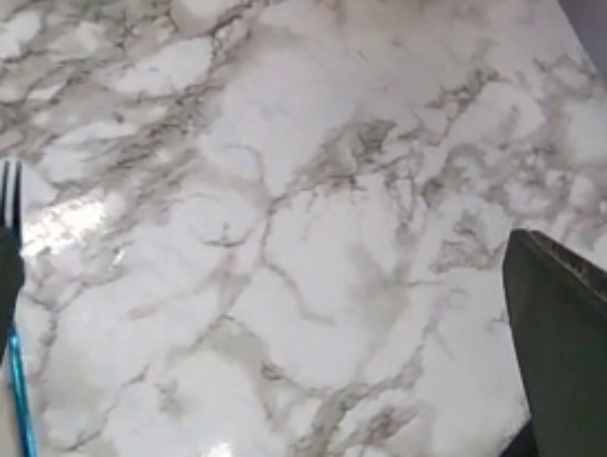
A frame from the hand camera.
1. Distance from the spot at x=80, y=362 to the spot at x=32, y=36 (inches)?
6.3
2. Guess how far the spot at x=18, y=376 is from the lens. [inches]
14.4
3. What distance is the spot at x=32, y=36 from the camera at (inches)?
16.6
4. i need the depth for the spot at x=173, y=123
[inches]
18.1
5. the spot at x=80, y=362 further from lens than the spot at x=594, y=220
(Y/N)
N
